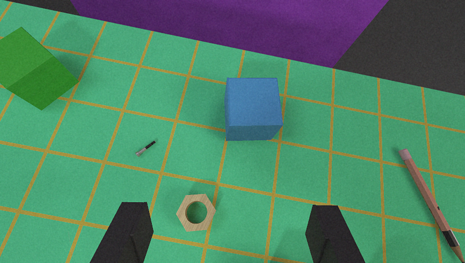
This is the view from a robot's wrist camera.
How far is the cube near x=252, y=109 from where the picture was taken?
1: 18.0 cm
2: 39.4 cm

1

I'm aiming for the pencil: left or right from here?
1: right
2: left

1

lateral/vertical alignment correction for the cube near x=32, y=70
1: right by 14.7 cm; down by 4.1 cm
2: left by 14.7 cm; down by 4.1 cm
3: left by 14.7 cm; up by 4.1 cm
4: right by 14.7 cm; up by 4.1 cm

3

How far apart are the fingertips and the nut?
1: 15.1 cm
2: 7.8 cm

2

